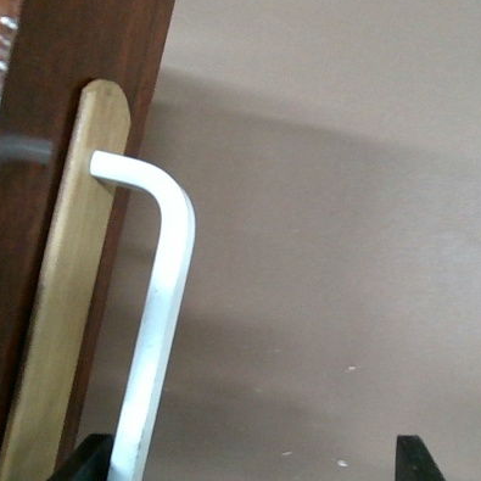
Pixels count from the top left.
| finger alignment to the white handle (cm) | left 3 and up 10 |
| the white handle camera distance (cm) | 13 |
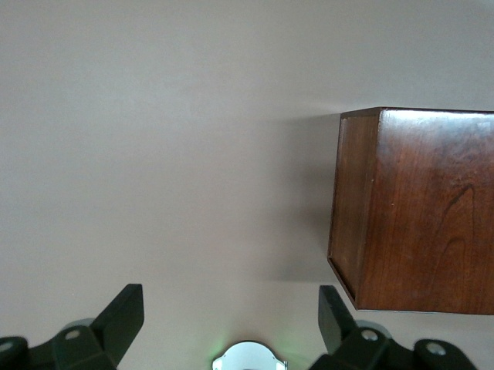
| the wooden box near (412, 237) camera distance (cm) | 49 |
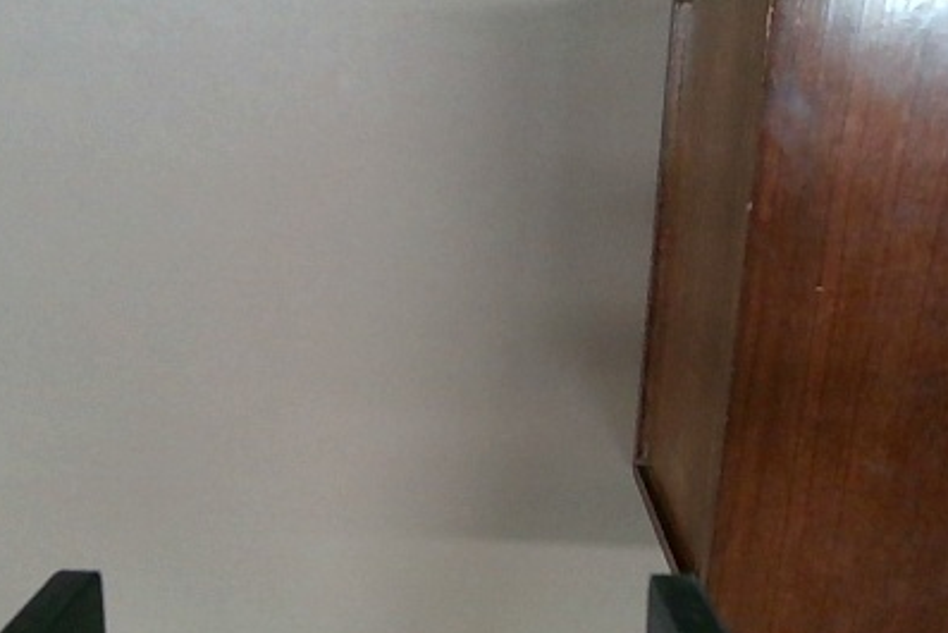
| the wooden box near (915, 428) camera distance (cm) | 45 |
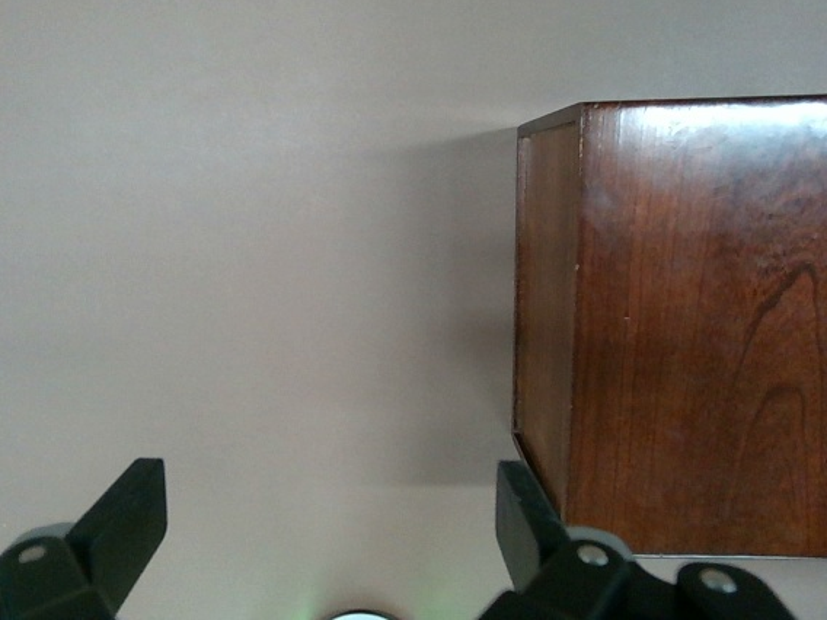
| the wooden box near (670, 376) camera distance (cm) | 41 |
